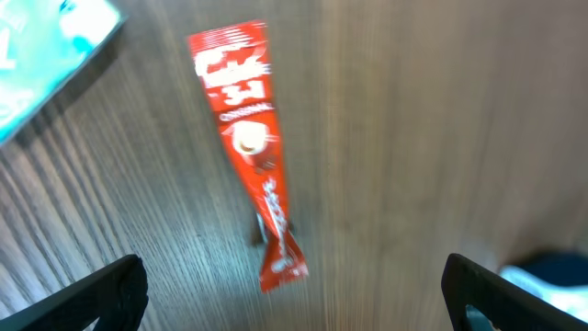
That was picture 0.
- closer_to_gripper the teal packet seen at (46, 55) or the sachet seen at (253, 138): sachet
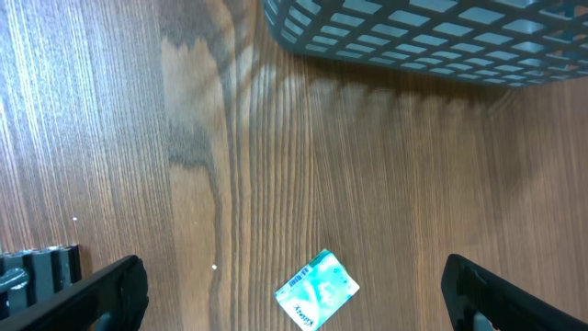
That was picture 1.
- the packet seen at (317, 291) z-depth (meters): 0.307
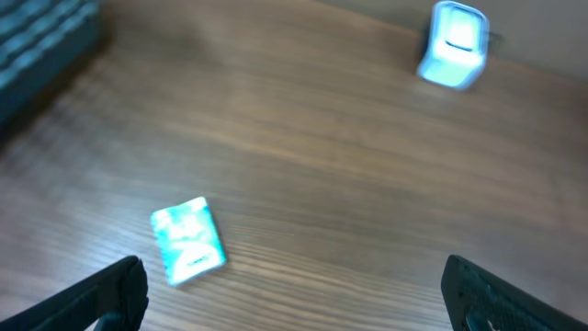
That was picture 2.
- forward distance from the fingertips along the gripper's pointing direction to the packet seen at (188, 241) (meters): 0.162
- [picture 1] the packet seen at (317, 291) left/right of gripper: right
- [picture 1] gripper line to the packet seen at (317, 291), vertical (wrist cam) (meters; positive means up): -0.178
